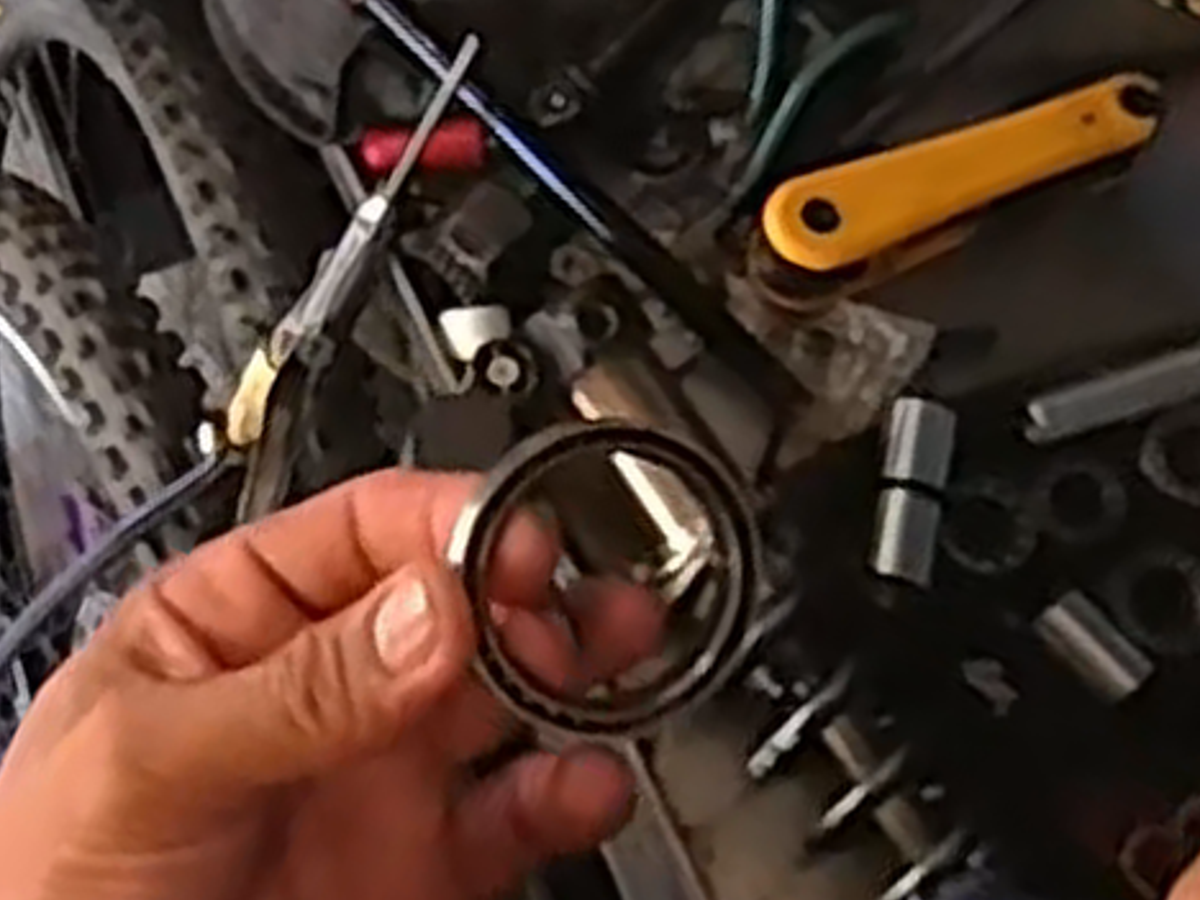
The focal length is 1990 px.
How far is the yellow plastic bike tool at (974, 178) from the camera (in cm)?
59.9
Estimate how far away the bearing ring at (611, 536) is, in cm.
32.0
